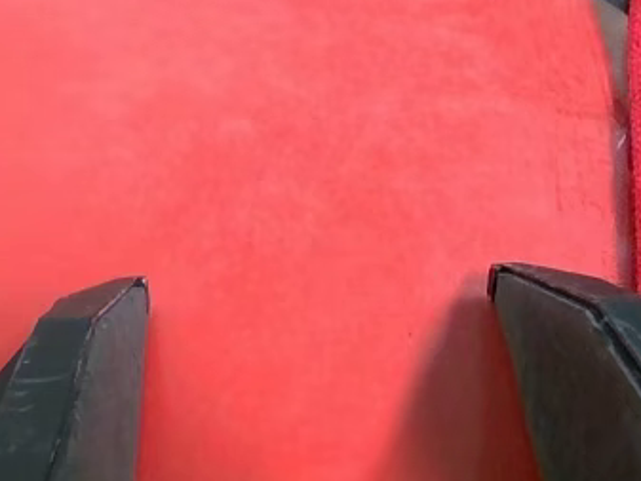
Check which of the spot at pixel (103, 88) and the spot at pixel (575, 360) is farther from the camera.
spot at pixel (103, 88)
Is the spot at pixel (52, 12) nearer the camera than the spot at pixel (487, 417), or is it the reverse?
spot at pixel (487, 417)
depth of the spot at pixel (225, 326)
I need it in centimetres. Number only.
10.9
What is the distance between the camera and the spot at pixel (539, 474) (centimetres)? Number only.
9.8
